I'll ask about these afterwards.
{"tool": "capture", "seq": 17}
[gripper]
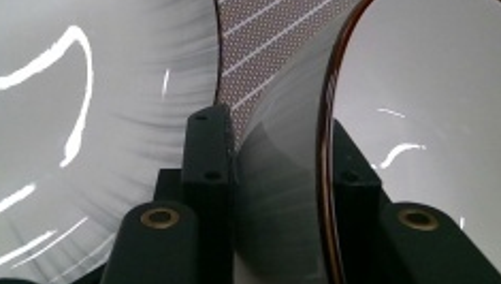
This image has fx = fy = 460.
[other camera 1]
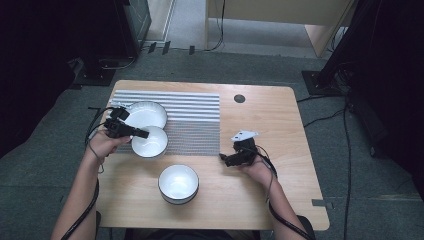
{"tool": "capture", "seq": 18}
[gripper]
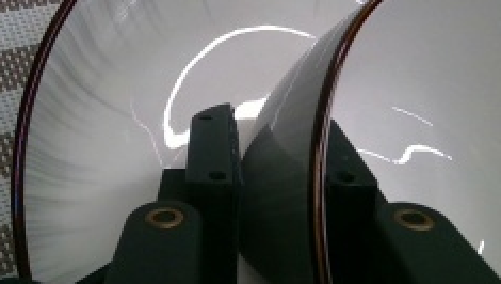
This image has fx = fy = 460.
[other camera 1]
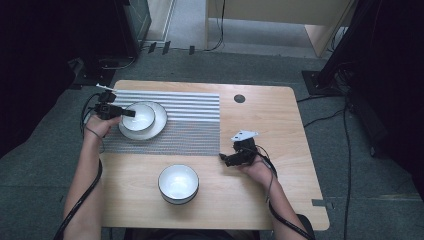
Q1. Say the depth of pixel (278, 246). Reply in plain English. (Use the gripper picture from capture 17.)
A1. Somewhere near 8.3 centimeters.

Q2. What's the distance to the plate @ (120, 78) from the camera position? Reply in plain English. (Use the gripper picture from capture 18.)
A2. Maybe 12.6 centimeters.

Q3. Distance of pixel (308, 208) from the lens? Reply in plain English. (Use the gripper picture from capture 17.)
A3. It's roughly 7.6 centimeters from the lens.

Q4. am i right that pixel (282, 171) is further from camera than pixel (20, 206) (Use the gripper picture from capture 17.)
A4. no

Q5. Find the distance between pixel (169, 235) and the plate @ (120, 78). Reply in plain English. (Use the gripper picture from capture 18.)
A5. Around 7.0 centimeters.

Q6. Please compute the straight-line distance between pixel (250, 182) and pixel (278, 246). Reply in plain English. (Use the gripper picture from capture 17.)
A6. The distance is about 1.6 centimeters.

